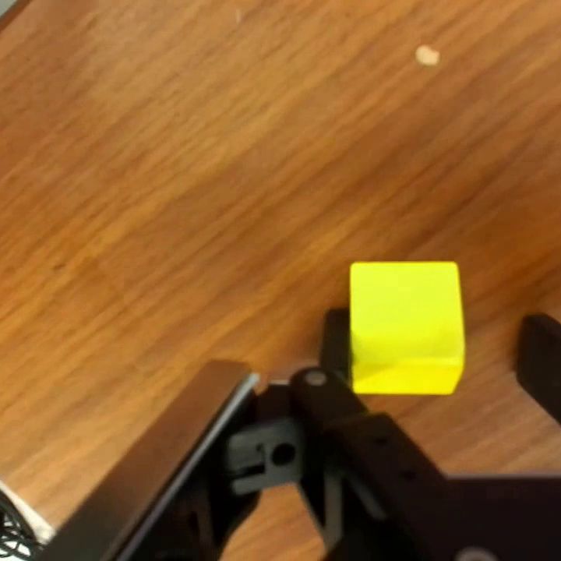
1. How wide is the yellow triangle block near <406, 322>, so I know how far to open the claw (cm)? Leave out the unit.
3.0
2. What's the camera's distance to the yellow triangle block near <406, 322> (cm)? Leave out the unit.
15.4
